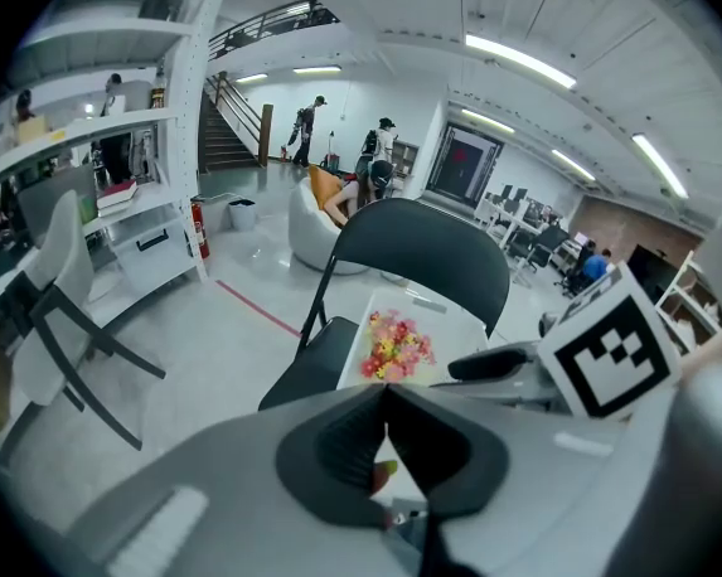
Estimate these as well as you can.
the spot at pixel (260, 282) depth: 1.23 meters
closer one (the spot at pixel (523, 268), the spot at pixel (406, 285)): The spot at pixel (406, 285)
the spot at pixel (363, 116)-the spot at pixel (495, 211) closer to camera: The spot at pixel (363, 116)
